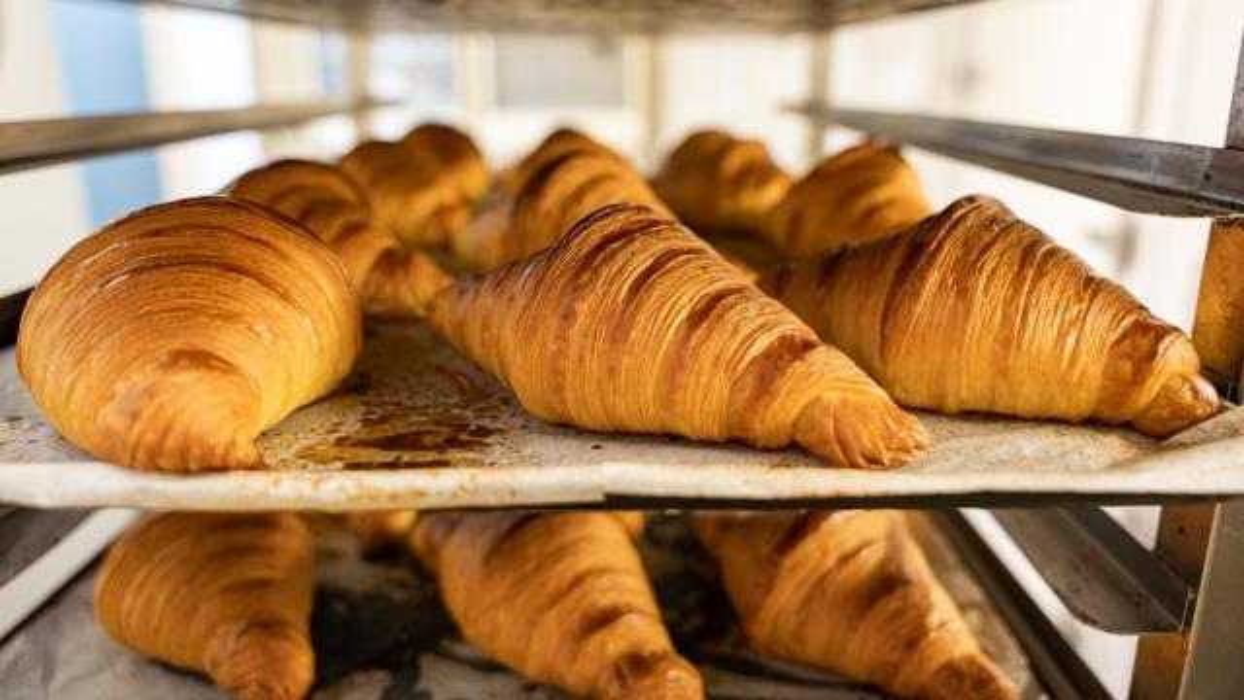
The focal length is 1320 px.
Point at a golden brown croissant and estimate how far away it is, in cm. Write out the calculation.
Pixel: (667, 347)
Edges: (457, 280), (924, 432)
Span in pixels = sqrt((924 - 457)^2 + (432 - 280)^2) = 491 px
Physical span: about 14.0 cm
Distance from the camera = focal length * physical span / span in pixels = 1320 * 14.0 / 491 = 37.6 cm
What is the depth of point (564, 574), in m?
0.488
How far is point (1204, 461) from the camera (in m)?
0.340
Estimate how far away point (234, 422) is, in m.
0.336
